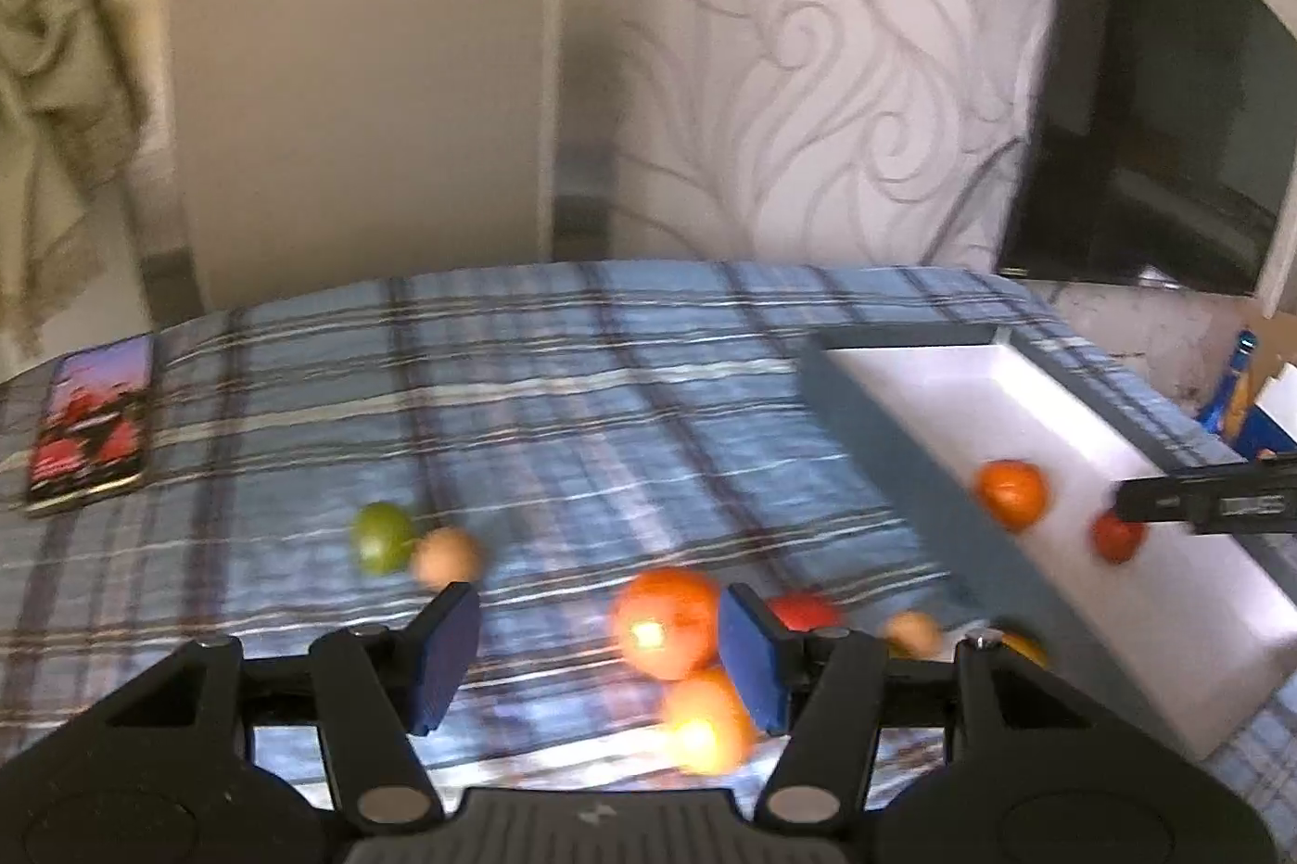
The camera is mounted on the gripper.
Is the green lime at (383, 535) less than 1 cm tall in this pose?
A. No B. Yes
A. No
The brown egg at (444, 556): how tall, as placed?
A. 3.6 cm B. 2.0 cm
B. 2.0 cm
